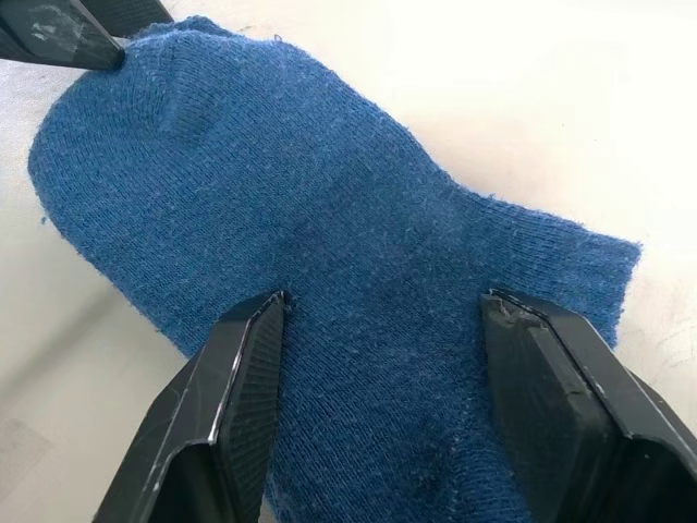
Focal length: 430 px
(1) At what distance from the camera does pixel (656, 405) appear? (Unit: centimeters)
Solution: about 5.9 centimeters
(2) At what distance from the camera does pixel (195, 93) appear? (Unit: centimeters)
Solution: about 11.0 centimeters
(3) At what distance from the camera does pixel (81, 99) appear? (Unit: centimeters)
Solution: about 11.5 centimeters
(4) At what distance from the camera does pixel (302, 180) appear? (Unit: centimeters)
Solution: about 10.5 centimeters
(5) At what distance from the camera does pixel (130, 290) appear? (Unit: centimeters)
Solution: about 10.5 centimeters
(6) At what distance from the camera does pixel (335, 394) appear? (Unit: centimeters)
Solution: about 9.1 centimeters
